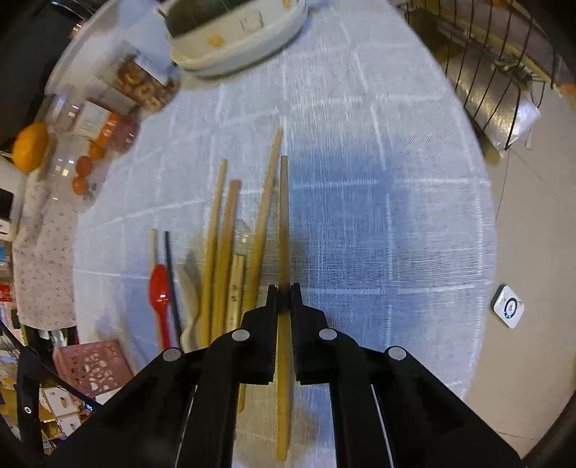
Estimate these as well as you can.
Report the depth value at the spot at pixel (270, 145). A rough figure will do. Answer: 16 cm.
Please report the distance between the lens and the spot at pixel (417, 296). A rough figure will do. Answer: 12 cm.
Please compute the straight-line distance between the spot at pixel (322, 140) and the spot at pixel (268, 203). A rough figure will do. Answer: 6 cm.
